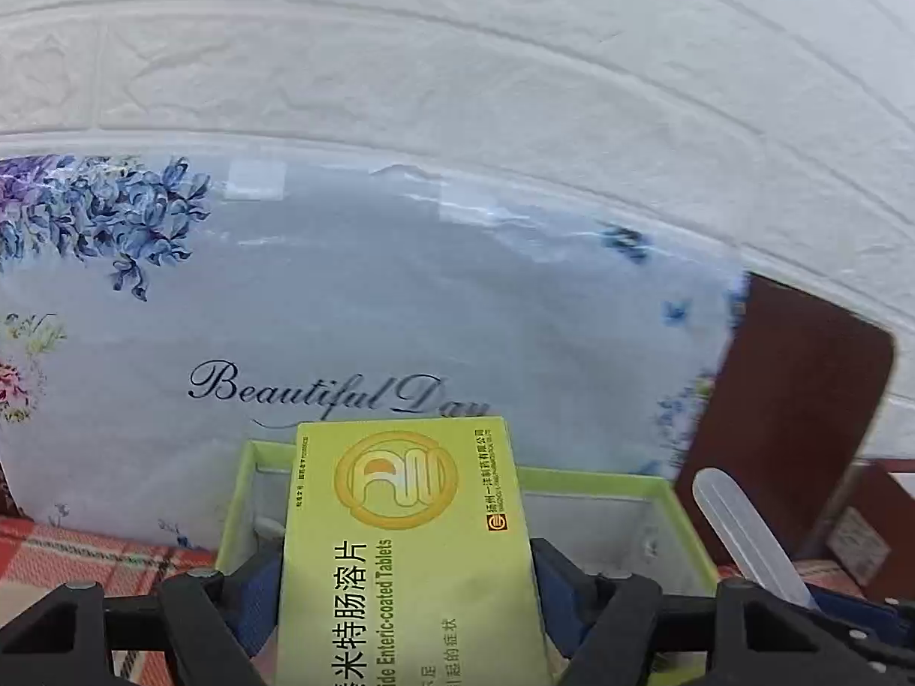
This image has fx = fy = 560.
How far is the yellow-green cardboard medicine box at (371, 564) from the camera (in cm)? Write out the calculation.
True size ≈ 6.1 cm
Opposite edges: (283, 565), (532, 563)
Size in pixels = √((532 − 283)² + (565 − 563)²) = 249 px
Distance from the camera = focal length × true size / size in pixels = 560 × 6.1 / 249 = 13.7 cm
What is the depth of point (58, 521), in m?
0.35
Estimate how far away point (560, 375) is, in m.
0.32
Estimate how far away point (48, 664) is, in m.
0.06
